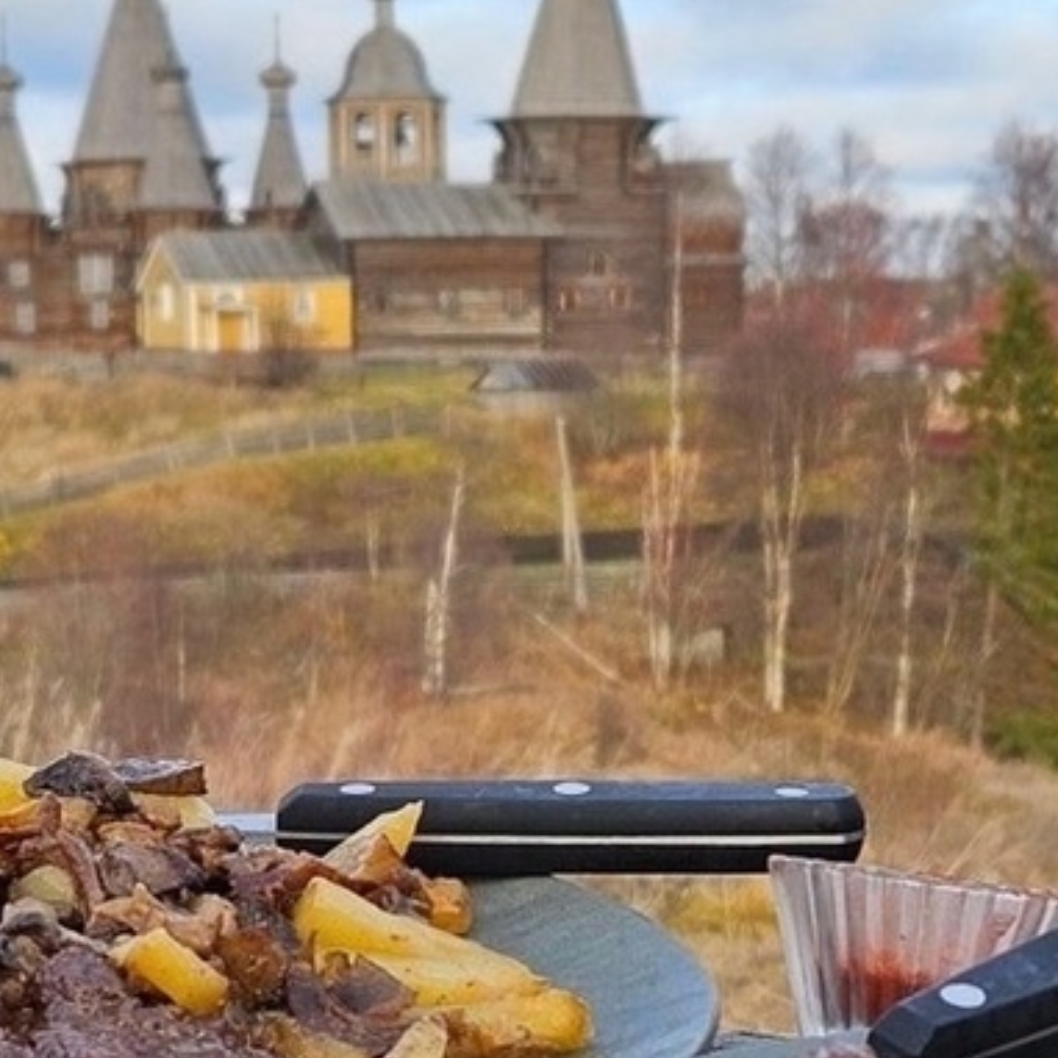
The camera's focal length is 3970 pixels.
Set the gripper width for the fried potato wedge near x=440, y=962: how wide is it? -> 0.017 metres
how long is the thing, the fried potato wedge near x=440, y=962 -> 0.067 metres
